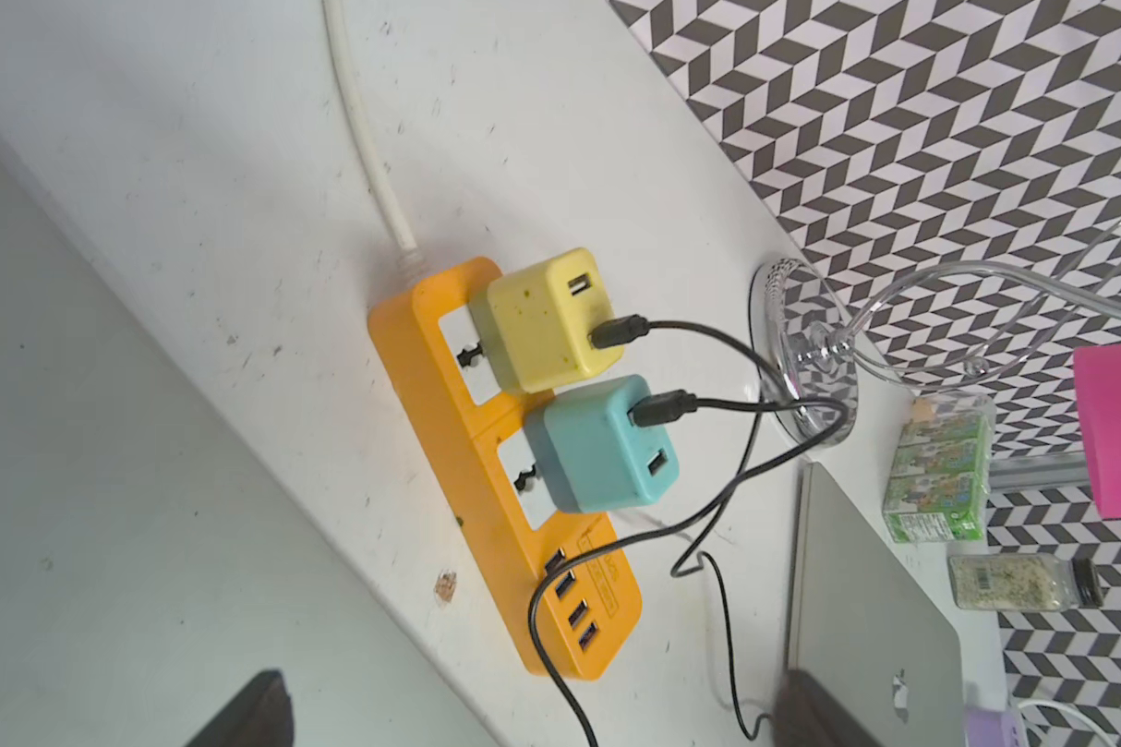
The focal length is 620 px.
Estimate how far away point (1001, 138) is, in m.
0.481
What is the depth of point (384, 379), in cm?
24.8
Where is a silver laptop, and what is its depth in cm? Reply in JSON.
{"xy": [872, 636], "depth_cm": 45.5}
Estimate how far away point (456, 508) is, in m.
0.249
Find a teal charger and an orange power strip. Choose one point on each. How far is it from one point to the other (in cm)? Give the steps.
Teal charger: pixel (608, 463), depth ≈ 22.4 cm
Orange power strip: pixel (521, 536), depth ≈ 23.5 cm
Gap in the image plane ≈ 4.2 cm
Depth gap = 23.5 - 22.4 = 1.1 cm
Straight-line distance = √(gap in the image plane² + depth gap²) = √(4.2² + 1.1²) = 4.3 cm
